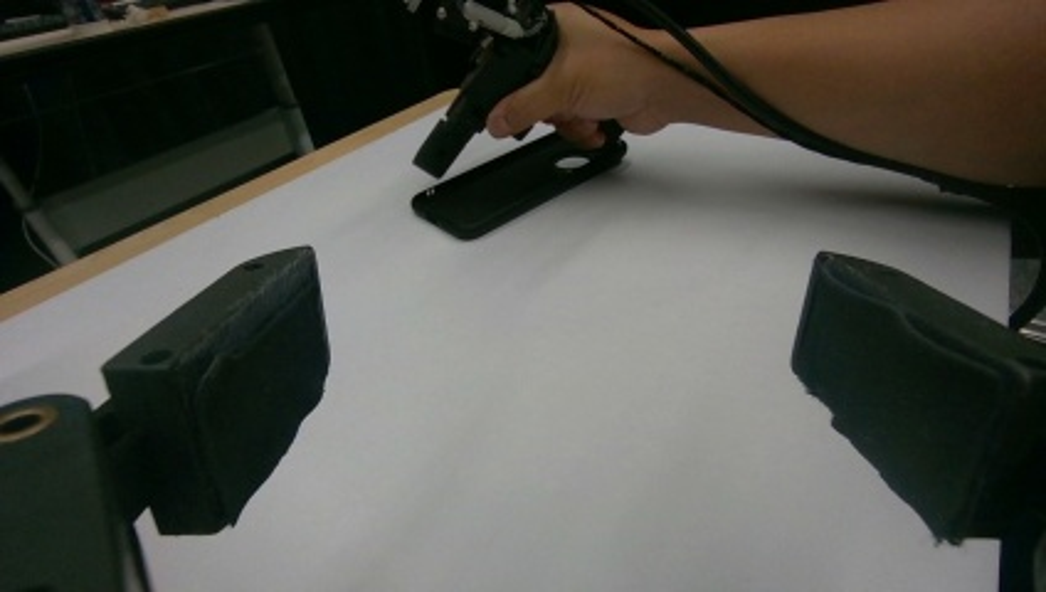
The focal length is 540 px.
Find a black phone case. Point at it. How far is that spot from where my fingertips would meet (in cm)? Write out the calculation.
Where the fingertips would meet: at (569, 306), depth ≈ 11.2 cm
Black phone case: at (514, 186), depth ≈ 40.9 cm
Forward = object depth − fingertip depth = 40.9 − 11.2 = 29.7 cm
Right of the fingertips ≈ -1.6 cm
Down from the fingertips ≈ -8.6 cm
Total distance = √(forward² + right² + down²) = √(29.7² + (-1.6)² + (-8.6)²) = 31.0 cm
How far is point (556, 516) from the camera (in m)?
0.192
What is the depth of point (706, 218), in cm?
34.9
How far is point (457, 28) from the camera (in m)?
0.326
